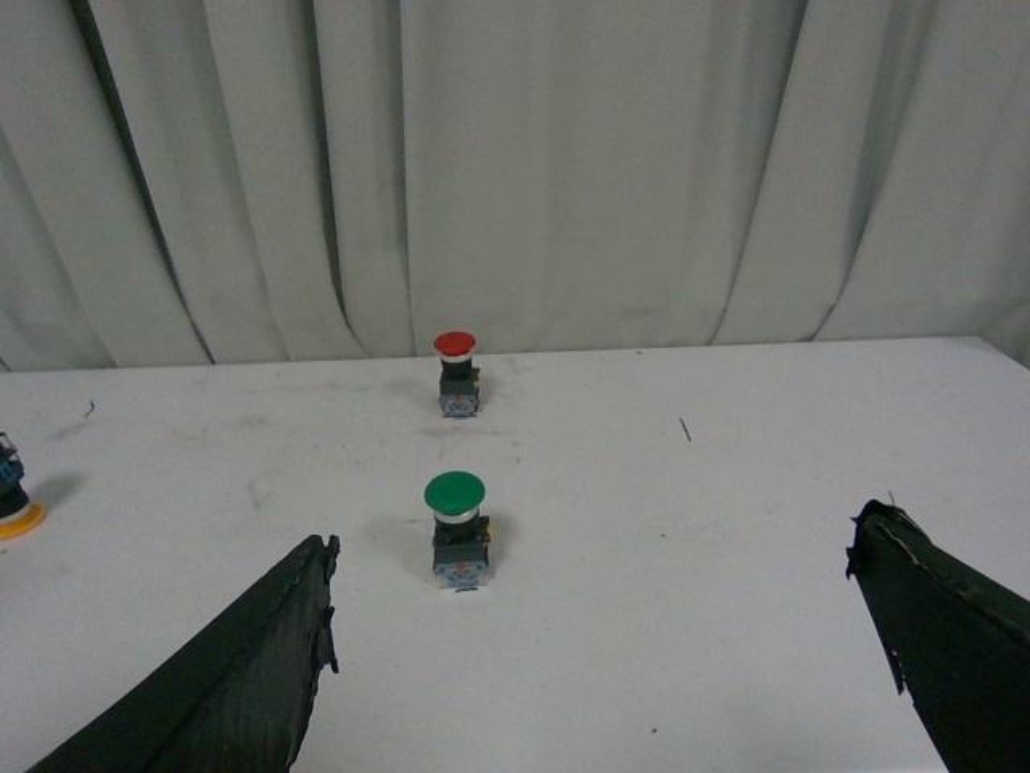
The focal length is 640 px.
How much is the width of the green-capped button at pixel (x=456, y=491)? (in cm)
About 3.7 cm, judging by the image.
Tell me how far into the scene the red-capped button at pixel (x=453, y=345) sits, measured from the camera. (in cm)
Estimated at 58.0 cm.
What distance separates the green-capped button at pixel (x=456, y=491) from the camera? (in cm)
Somewhere near 39.7 cm.
